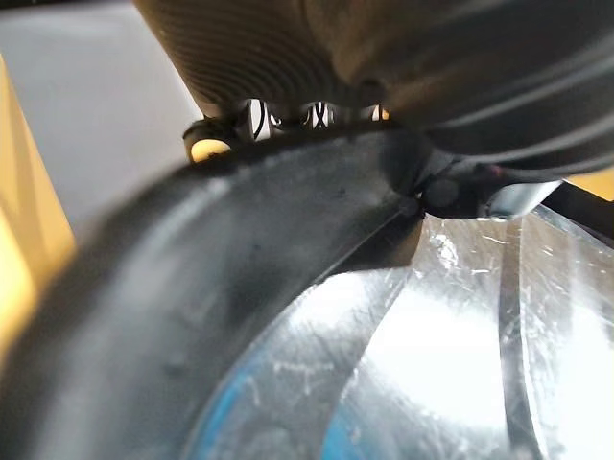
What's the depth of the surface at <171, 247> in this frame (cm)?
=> The depth is 6.7cm.
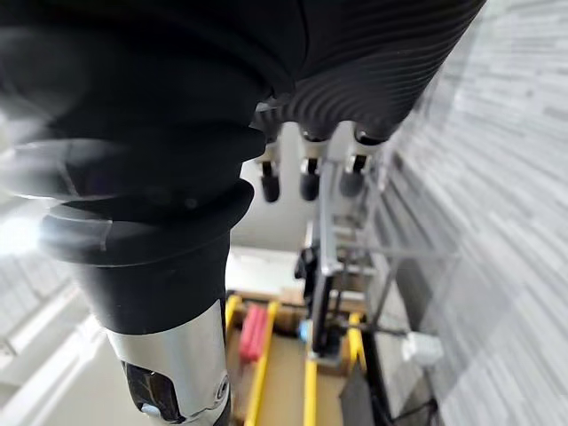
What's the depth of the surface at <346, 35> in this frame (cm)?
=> The depth is 6.2cm.
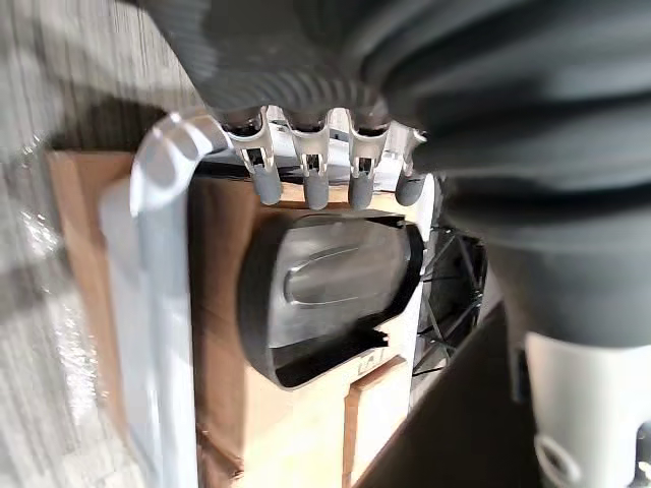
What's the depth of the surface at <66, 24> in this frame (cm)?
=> The depth is 46.3cm.
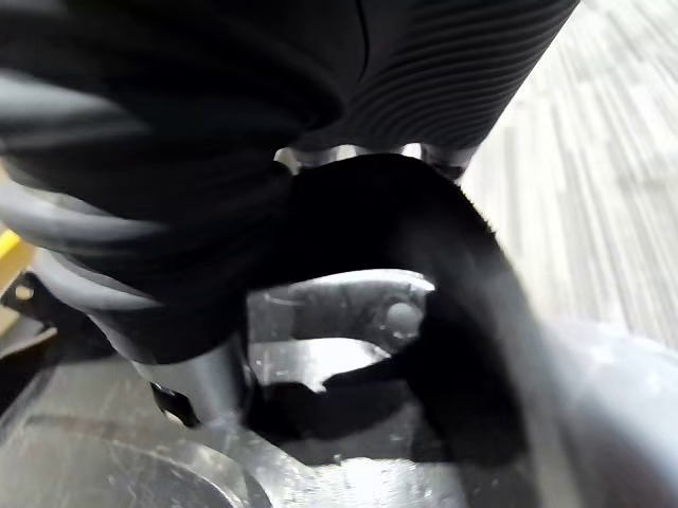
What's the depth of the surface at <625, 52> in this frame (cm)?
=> The depth is 86.2cm.
